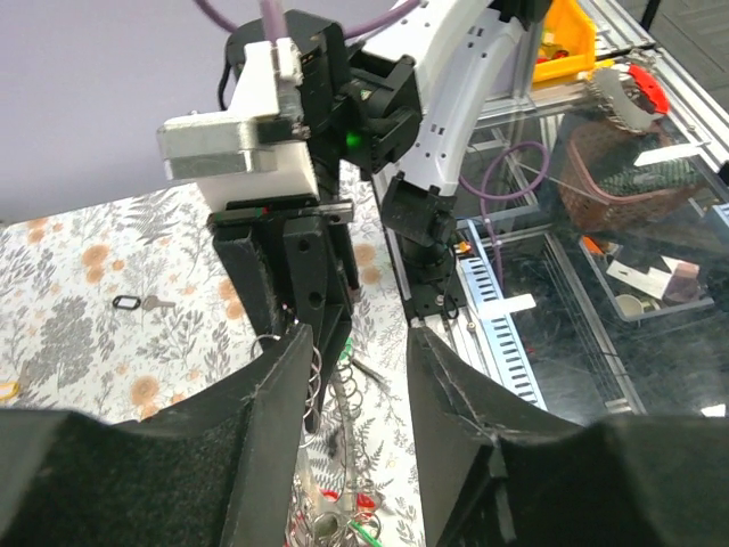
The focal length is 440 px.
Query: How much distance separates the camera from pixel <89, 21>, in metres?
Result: 0.605
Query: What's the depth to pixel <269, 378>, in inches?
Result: 3.7
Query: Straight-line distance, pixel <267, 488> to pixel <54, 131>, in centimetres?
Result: 86.2
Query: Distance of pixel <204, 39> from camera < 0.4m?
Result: nope
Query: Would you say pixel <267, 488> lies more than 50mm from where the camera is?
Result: yep
